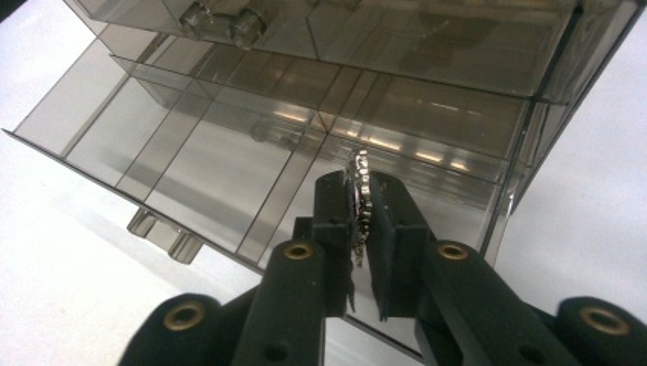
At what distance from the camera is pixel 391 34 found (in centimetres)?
9.8

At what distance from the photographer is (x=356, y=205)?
0.301 feet

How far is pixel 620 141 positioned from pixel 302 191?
0.16 metres

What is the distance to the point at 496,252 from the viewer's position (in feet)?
0.47

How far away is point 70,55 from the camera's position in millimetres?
319

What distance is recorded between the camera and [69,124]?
26.2 centimetres

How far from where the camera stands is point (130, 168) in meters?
0.22

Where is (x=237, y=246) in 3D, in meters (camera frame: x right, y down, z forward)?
(-0.045, 0.034, 0.176)

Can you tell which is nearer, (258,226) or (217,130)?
(258,226)

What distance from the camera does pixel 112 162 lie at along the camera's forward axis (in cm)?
23.0

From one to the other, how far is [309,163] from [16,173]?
232 millimetres

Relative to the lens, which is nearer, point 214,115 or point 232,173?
point 232,173

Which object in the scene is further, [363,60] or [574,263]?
[574,263]

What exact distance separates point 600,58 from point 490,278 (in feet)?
0.19

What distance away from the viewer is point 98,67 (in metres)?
0.29

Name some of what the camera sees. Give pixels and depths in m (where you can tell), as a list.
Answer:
- pulled-out drawer (229, 163): 0.205 m
- silvery chain (360, 189)

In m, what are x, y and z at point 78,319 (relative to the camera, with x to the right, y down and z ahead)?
(-0.130, 0.073, 0.176)
